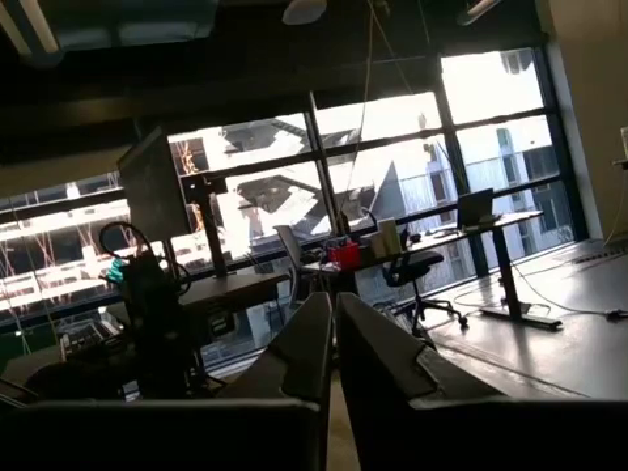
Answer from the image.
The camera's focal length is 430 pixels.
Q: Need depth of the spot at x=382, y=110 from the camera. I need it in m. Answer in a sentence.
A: The distance between the lens and the spot at x=382, y=110 is 4.19 m.
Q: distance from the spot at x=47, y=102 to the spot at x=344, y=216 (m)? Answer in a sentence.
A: The distance of the spot at x=47, y=102 from the spot at x=344, y=216 is about 2.61 m.
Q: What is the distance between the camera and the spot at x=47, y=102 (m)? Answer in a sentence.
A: The camera is separated from the spot at x=47, y=102 by 3.17 m.
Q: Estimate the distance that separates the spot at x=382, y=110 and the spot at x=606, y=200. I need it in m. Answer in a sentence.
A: Taking depth into account, the spot at x=382, y=110 and the spot at x=606, y=200 are 2.66 m apart.
